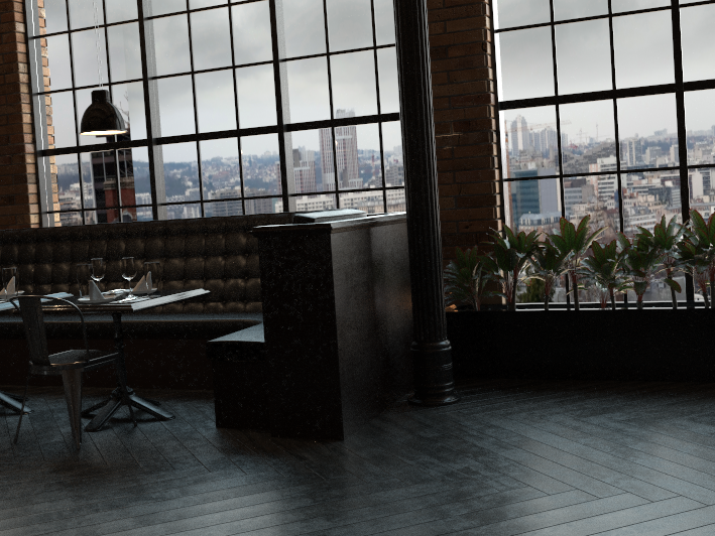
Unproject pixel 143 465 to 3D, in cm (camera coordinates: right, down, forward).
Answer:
(-107, 99, 449)

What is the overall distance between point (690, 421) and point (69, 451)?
3299 millimetres

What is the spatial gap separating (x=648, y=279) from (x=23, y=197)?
5266mm

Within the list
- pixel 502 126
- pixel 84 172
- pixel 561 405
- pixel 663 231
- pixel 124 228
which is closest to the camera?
pixel 561 405

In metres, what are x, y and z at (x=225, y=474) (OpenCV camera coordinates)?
(-0.63, 0.98, 4.28)

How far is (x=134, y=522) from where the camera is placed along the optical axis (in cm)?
369

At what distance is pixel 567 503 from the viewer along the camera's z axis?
11.9 ft

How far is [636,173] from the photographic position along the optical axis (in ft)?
20.3

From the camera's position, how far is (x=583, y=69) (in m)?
6.24

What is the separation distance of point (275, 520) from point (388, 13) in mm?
4288

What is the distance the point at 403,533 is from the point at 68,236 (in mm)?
4778

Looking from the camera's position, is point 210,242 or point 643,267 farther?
point 210,242

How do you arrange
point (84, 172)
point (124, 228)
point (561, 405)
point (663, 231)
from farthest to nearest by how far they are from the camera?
1. point (84, 172)
2. point (124, 228)
3. point (663, 231)
4. point (561, 405)

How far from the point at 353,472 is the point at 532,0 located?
3765mm

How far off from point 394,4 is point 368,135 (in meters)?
1.61

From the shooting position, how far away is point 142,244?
6.98m

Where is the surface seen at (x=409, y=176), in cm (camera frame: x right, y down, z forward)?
(31, -55, 538)

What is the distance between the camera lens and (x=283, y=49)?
7.03 m

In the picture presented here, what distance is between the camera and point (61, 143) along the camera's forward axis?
25.9 feet

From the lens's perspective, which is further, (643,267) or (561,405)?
(643,267)

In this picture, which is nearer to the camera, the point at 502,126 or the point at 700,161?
the point at 700,161

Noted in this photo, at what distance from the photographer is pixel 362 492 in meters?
3.91

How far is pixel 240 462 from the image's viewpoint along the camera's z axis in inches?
175
